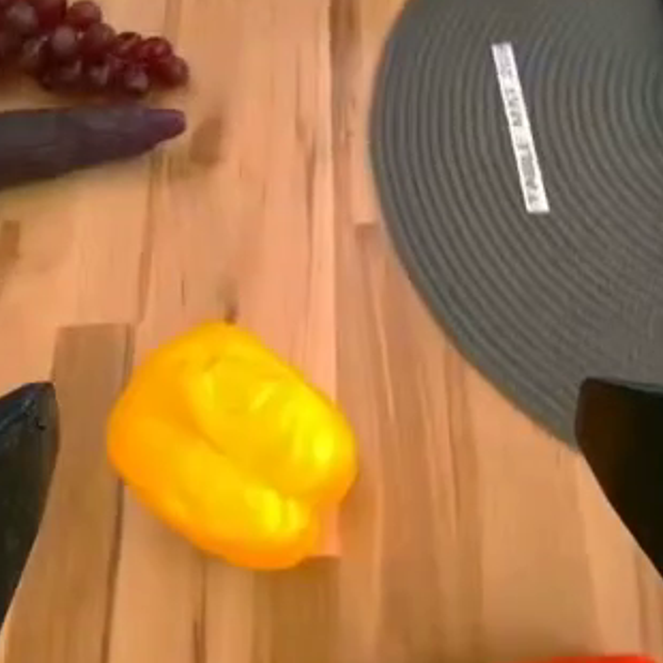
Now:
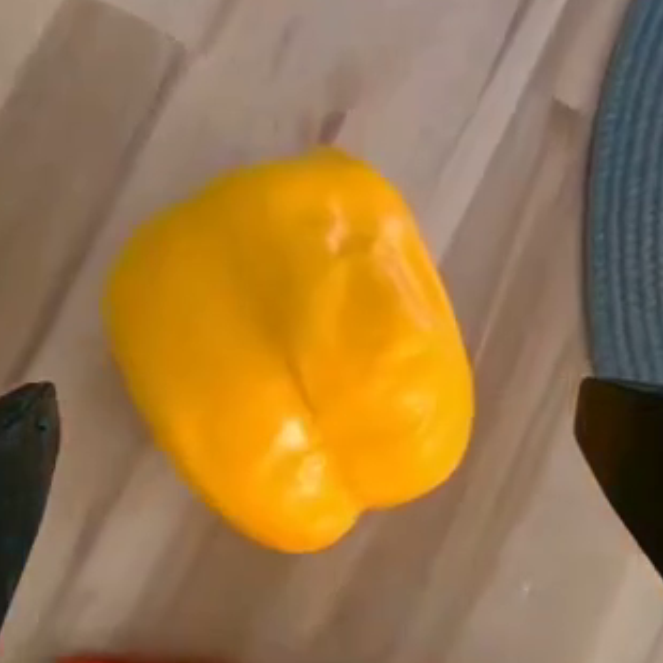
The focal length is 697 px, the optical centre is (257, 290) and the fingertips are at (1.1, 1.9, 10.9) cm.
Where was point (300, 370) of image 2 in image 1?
[210, 437]
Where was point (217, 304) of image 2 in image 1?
[155, 428]
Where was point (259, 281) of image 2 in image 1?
[170, 405]
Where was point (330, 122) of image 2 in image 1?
[230, 317]
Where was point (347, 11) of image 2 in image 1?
[210, 253]
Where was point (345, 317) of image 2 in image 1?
[218, 399]
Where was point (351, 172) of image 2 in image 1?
[204, 330]
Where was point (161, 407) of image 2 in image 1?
[155, 497]
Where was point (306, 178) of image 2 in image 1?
[178, 345]
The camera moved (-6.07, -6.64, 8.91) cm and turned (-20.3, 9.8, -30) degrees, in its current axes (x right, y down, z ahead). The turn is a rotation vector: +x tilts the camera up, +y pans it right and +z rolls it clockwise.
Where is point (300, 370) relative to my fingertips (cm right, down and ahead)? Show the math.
Match in image 1: (210, 437)
Lens distortion: small
Without the rotation = (210, 437) rotated by (20.3, -9.8, 30) degrees = (87, 122)
Parallax in y = 122 - 370 = -248 px
Pixels from centre = 122 - 290 = -168 px
Depth = (focal length · move down - pixels from centre · move ahead) / parallax = (697 · (-6.64) - (-168) · 8.91) / (-248) = (-4628.08 - (-1496.88)) / (-248) = -3131.2 / (-248) = 12.6 cm
Right of the camera = (x - centre x) · depth / focal length = (300 - 257) · 12.6 / 697 = 0.8 cm
Down from the camera = (y - centre y) · depth / focal length = (370 - 290) · 12.6 / 697 = 1.4 cm
From the fingertips = (right, down, depth) - fingertips = (0.8, 1.4, 12.6) - (1.1, 1.9, 10.9) = (-0.3, -0.5, 1.7) cm
If I closed now, would that point be between the fingertips? no
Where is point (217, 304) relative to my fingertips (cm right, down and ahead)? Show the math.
Match in image 1: (155, 428)
Lens distortion: small
Without the rotation = (155, 428) rotated by (20.3, -9.8, 30) degrees = (38, 84)
Parallax in y = 84 - 304 = -220 px
Pixels from centre = 84 - 290 = -206 px
Depth = (focal length · move down - pixels from centre · move ahead) / parallax = (697 · (-6.64) - (-206) · 8.91) / (-220) = (-4628.08 - (-1835.46)) / (-220) = -2792.62 / (-220) = 12.7 cm
Right of the camera = (x - centre x) · depth / focal length = (217 - 257) · 12.7 / 697 = -0.7 cm
Down from the camera = (y - centre y) · depth / focal length = (304 - 290) · 12.7 / 697 = 0.3 cm
From the fingertips = (right, down, depth) - fingertips = (-0.7, 0.3, 12.7) - (1.1, 1.9, 10.9) = (-1.8, -1.6, 1.8) cm
If I closed now, would that point be between the fingertips? no
